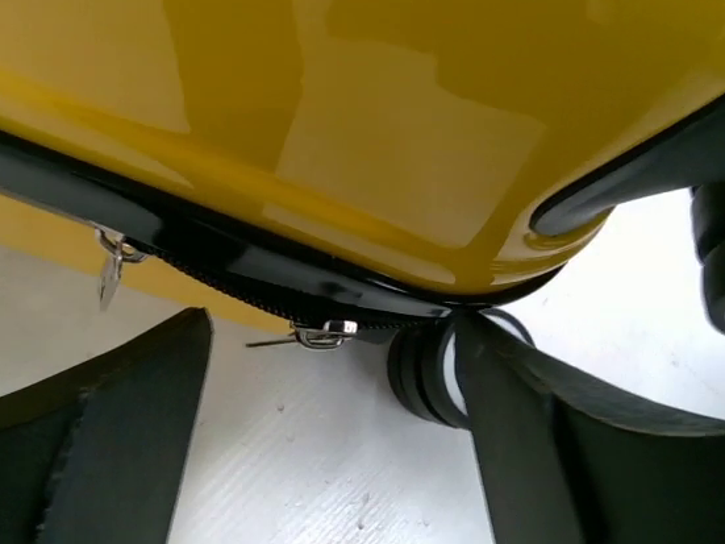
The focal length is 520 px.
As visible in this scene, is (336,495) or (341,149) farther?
(336,495)

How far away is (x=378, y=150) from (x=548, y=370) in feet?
0.168

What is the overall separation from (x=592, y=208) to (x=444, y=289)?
0.038 metres

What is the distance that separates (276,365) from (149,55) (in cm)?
17.9

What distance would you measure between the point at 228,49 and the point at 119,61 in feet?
0.058

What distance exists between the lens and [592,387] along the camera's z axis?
8.9 cm

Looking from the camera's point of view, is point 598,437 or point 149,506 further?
point 149,506

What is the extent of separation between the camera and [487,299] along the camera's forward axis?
121 millimetres

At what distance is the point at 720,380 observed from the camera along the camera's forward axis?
35.6 centimetres

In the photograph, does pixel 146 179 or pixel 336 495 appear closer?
pixel 146 179

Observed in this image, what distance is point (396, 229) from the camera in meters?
0.099

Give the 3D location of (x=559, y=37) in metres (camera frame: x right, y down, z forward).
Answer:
(0.024, -0.028, 0.061)

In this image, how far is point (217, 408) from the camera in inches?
8.67

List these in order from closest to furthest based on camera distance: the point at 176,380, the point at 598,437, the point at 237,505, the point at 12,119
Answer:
the point at 598,437, the point at 12,119, the point at 176,380, the point at 237,505

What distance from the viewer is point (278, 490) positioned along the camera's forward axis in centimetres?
22.1

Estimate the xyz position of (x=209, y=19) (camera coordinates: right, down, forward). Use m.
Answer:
(-0.020, -0.033, 0.067)

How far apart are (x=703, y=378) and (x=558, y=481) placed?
0.341 meters

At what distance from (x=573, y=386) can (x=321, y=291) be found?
55 millimetres

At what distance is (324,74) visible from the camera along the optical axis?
0.072 metres

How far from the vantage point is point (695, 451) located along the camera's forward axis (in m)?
0.047

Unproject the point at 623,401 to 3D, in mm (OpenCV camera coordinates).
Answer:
(41, 20, 82)

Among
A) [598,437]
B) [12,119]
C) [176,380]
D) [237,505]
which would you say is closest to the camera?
[598,437]

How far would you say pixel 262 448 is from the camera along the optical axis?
22.3cm
